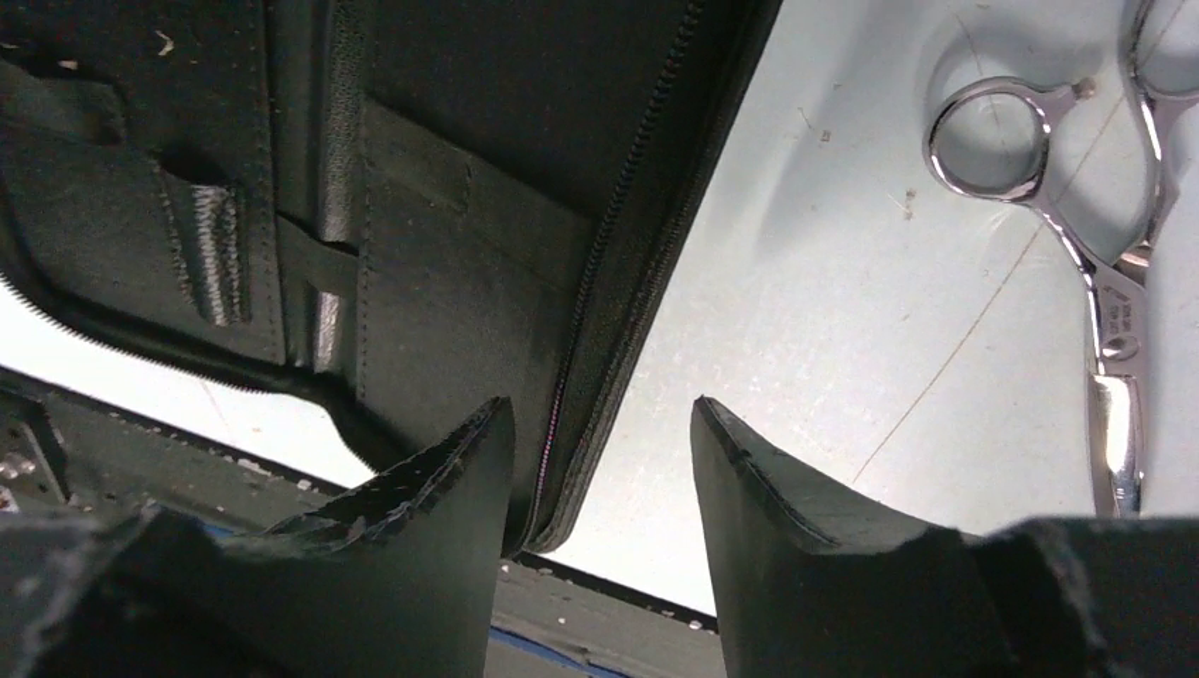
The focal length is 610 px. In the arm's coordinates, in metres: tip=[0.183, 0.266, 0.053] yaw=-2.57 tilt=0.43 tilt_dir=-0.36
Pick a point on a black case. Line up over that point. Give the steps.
Black case: pixel (351, 197)
Spot straight below the gripper: (615, 382)
Error right in the picture ≈ -0.080 m
Error up in the picture ≈ 0.038 m
Picture right, in the arm's axes = (cos(yaw), sin(yaw)) = (cos(-2.57), sin(-2.57)) = (-0.841, -0.541)
Picture up, in the arm's axes = (-sin(yaw), cos(yaw)) = (0.541, -0.841)
Move = error right × picture right + error up × picture up = -0.080 × (-0.841, -0.541) + 0.038 × (0.541, -0.841) = (0.088, 0.011) m
Goal = tip + move = (0.183, 0.266) + (0.088, 0.011) = (0.271, 0.277) m
Length of the move = √(0.088² + 0.011²) = 0.089 m
Already lined up (within 0.02 m)? 0.089 ≥ 0.02, so no
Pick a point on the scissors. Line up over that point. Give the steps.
Scissors: pixel (1113, 278)
Spot straight below the gripper: (615, 382)
Error right in the picture ≈ 0.113 m
Error up in the picture ≈ 0.032 m
Picture right, in the arm's axes = (cos(yaw), sin(yaw)) = (cos(-2.57), sin(-2.57)) = (-0.841, -0.541)
Picture up, in the arm's axes = (-sin(yaw), cos(yaw)) = (0.541, -0.841)
Move = error right × picture right + error up × picture up = 0.113 × (-0.841, -0.541) + 0.032 × (0.541, -0.841) = (-0.078, -0.088) m
Goal = tip + move = (0.183, 0.266) + (-0.078, -0.088) = (0.105, 0.178) m
Length of the move = √((-0.078)² + (-0.088)²) = 0.118 m
Already lined up (within 0.02 m)? 0.118 ≥ 0.02, so no
